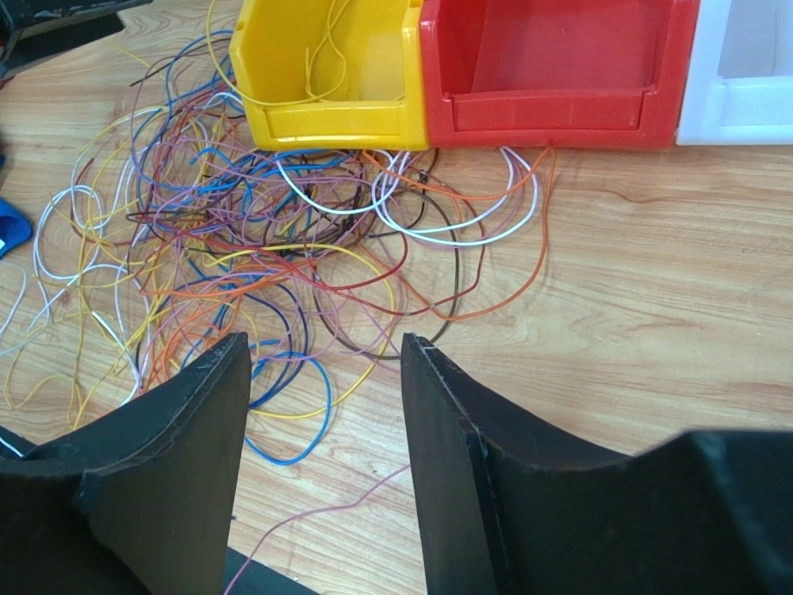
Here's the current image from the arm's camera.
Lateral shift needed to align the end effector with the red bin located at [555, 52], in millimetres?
Right: 138 millimetres.
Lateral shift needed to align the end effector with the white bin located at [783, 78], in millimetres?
Right: 194 millimetres.
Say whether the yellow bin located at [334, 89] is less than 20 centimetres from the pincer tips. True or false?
False.
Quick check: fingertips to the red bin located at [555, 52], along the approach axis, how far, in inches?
9.3 inches.
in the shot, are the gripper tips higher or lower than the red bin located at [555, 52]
Lower.
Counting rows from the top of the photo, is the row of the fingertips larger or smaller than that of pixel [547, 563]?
Smaller.
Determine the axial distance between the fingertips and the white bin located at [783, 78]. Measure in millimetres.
132 millimetres.
